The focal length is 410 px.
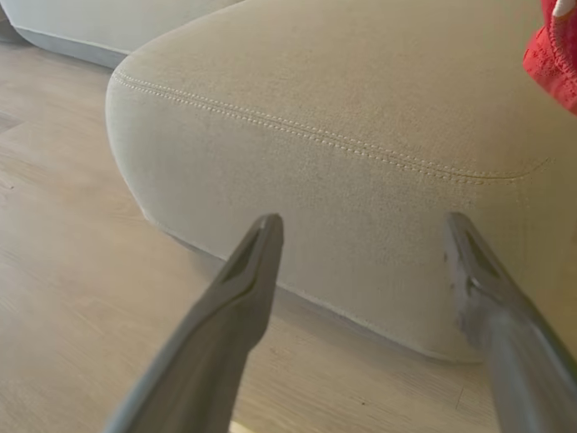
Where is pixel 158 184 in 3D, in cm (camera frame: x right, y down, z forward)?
(-16.0, -4.2, 55.7)

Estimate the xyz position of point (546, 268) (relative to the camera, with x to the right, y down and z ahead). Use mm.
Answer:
(238, 51, 349)

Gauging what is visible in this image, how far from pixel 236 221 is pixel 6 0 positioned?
4.499 ft

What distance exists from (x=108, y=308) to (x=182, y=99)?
0.393 meters

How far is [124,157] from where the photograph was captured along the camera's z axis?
567mm

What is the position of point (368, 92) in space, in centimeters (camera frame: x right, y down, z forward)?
(7.4, -11.6, 37.4)

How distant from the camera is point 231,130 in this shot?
1.406 ft

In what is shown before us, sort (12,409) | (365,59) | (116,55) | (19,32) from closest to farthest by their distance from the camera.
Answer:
(365,59) < (12,409) < (116,55) < (19,32)

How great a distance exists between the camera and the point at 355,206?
36.8cm

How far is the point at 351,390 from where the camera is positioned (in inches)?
21.52

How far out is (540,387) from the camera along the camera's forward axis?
60 millimetres

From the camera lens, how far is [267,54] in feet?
1.478

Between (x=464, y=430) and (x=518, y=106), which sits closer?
(x=518, y=106)

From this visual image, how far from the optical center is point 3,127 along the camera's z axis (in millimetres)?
1170

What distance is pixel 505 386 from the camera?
0.231ft

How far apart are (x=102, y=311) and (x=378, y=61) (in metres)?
0.562

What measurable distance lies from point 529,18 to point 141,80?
47.1cm

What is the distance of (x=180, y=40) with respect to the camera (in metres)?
0.522

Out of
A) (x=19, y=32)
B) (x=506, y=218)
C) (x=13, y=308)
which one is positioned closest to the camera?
(x=506, y=218)

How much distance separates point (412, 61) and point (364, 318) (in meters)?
0.285

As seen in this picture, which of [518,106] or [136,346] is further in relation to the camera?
[136,346]

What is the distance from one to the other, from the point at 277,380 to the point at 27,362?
0.353 metres

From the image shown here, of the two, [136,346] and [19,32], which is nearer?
[136,346]
